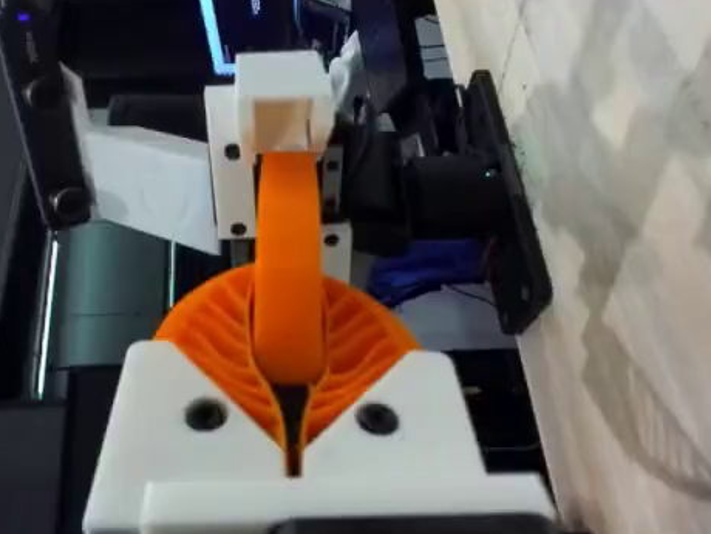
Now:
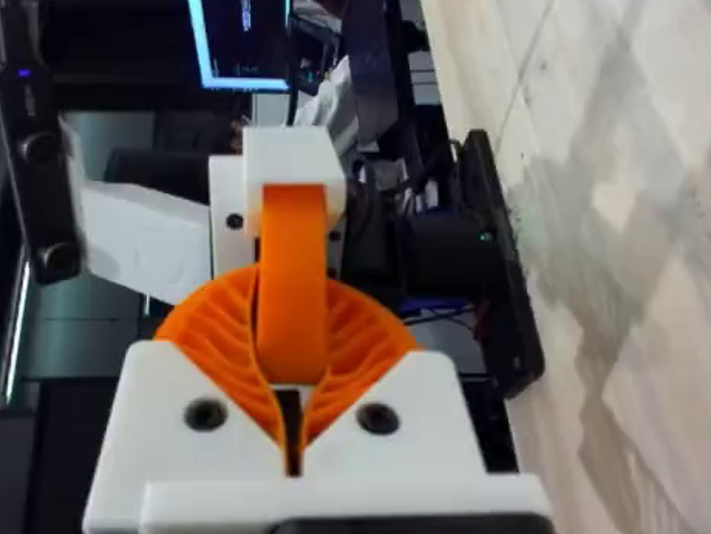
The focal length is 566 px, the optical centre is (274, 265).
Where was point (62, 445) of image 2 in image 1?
[91, 428]
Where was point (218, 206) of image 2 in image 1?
[216, 137]
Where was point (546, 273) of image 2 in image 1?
[549, 201]
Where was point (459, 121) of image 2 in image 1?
[464, 65]
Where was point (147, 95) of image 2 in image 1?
[161, 85]
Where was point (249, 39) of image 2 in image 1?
[258, 22]
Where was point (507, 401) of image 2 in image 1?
[518, 336]
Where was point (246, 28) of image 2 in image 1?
[255, 11]
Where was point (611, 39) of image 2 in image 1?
out of view
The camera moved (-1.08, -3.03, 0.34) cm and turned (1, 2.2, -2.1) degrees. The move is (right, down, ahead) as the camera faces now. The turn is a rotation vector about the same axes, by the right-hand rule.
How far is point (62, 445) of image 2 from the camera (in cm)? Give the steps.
Same point in image 1: (91, 428)
Lens distortion: small
Corrected for the turn = (91, 428) rotated by (-1, -2.2, 2.1) degrees = (59, 434)
Disparity in y = 434 − 445 = -11 px
Pixels from centre = 434 − 265 = 169 px
Depth = (focal length × move down − pixels from centre × move ahead) / disparity = (566 × (-3.03) − 169 × 0.34) / (-11) = (-1714.98 − 57.46) / (-11) = -1772.44 / (-11) = 161.1 cm
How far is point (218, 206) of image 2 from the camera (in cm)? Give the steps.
Same point in image 1: (216, 137)
Lens distortion: small
Corrected for the turn = (216, 137) rotated by (-1, -2.2, 2.1) degrees = (199, 144)
Disparity in y = 144 − 206 = -62 px
Pixels from centre = 144 − 265 = -121 px
Depth = (focal length × move down − pixels from centre × move ahead) / disparity = (566 × (-3.03) − (-121) × 0.34) / (-62) = (-1714.98 − (-41.14)) / (-62) = -1673.84 / (-62) = 27.0 cm
